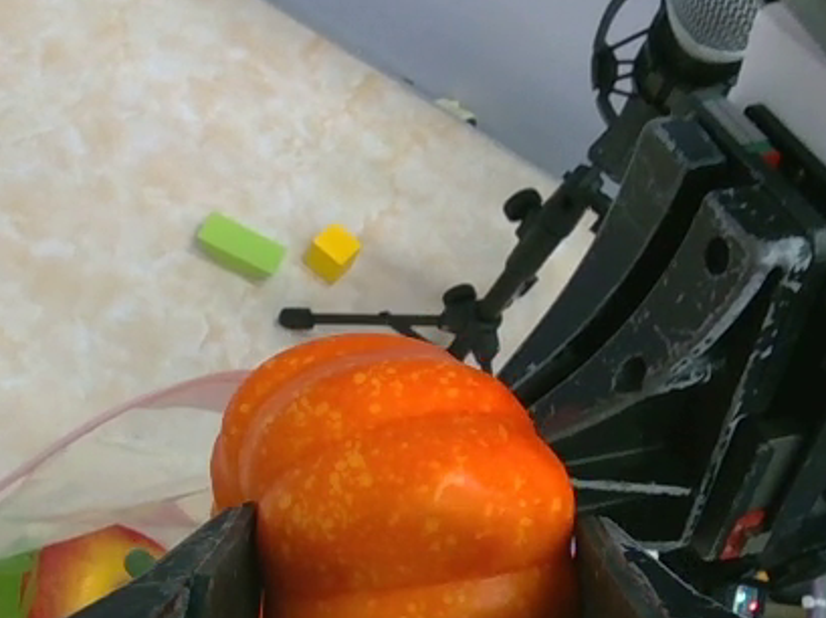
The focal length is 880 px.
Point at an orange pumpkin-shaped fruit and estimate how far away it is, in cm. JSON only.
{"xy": [384, 455], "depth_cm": 13.0}
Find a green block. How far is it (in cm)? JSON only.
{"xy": [231, 243], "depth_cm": 56.4}
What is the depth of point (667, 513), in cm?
22.9
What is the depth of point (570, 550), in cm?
14.1
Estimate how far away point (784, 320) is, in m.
0.18
